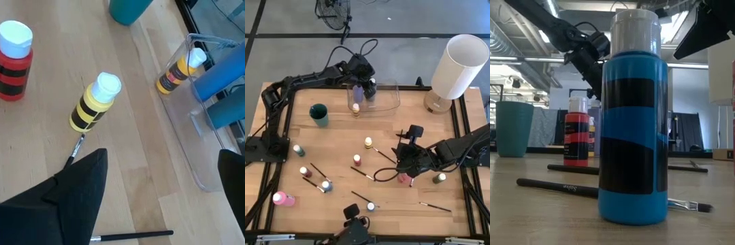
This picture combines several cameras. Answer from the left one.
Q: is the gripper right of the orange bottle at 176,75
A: No.
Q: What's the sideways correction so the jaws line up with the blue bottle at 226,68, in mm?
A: Right by 138 millimetres.
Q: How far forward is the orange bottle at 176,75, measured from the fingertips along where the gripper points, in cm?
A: Around 28.1 centimetres.
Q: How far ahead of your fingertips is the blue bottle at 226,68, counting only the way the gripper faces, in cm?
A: Around 31.2 centimetres.
